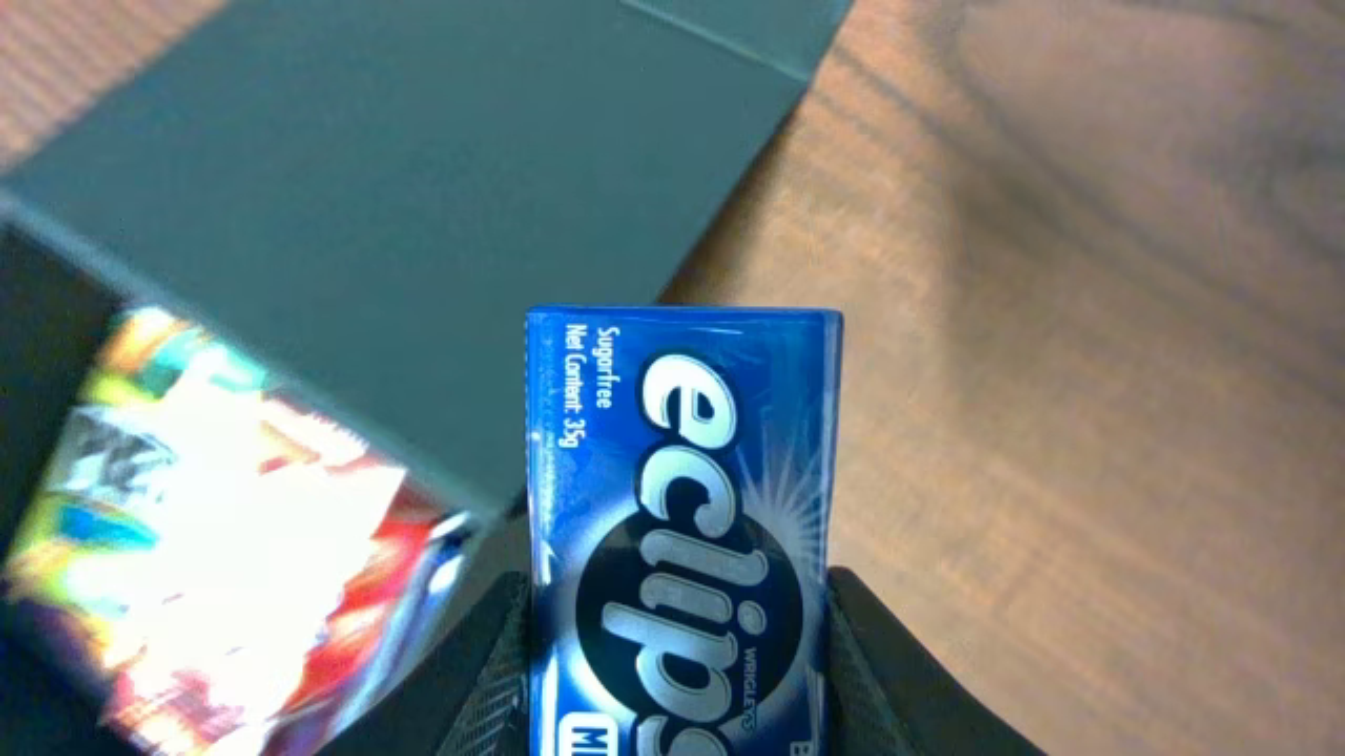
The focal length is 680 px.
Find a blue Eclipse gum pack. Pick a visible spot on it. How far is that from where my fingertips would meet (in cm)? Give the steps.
Where the fingertips would meet: at (664, 625), depth: about 9.5 cm
Blue Eclipse gum pack: at (679, 391), depth: about 7.8 cm
Forward = object depth - fingertip depth = 7.8 - 9.5 = -1.7 cm
Right of the fingertips: about 0.2 cm
Down from the fingertips: about -3.3 cm
Distance = sqrt(forward^2 + right^2 + down^2) = sqrt((-1.7)^2 + 0.2^2 + (-3.3)^2) = 3.7 cm
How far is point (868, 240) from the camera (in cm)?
23.5
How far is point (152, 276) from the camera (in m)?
0.201
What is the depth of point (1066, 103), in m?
0.222
